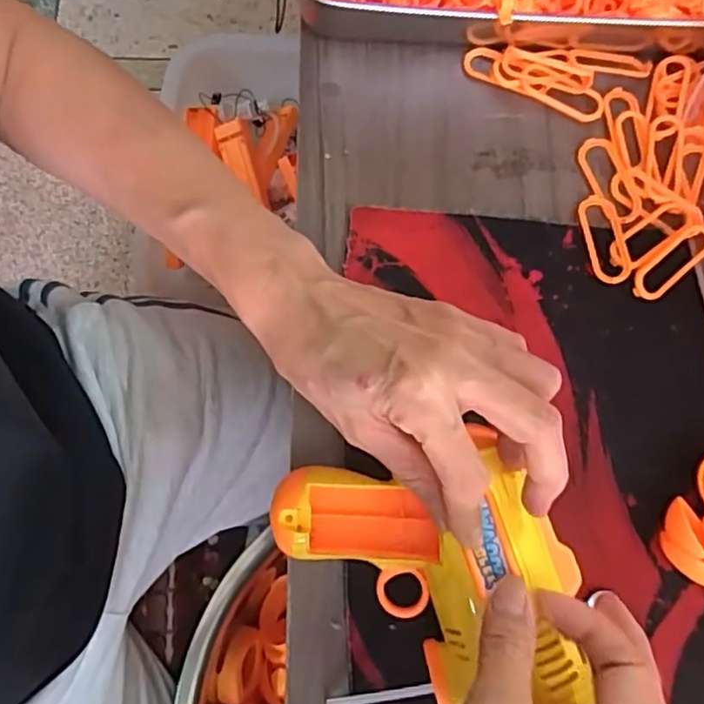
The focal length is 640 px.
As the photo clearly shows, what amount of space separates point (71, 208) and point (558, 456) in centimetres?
102.3

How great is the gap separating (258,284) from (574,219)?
208mm

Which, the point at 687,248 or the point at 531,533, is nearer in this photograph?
the point at 531,533

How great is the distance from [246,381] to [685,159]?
32.3 cm

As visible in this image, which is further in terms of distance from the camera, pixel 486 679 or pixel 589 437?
pixel 589 437

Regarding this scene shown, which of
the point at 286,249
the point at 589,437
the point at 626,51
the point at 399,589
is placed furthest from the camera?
the point at 626,51

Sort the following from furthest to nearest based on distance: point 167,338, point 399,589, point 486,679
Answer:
point 167,338
point 399,589
point 486,679

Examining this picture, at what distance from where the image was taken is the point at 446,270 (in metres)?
0.376

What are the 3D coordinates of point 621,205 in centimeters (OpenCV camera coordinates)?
(15.7, -8.8, 39.1)

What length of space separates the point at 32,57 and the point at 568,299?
1.027 ft

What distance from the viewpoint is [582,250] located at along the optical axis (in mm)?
383

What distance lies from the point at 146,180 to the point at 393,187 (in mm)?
153

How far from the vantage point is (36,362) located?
0.415 meters

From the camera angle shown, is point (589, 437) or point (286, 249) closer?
point (286, 249)

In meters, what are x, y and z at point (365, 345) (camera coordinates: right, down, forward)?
(0.004, -0.004, 0.266)

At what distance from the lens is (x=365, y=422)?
0.917ft

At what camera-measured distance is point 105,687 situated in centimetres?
44.8

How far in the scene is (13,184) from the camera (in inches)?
41.55

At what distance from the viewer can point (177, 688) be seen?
49.9 cm

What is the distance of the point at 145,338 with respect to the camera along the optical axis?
469 mm

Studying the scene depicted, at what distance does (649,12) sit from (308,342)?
268mm

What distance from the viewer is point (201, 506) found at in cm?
47.5

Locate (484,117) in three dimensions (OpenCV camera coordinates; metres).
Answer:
(0.079, -0.146, 0.394)
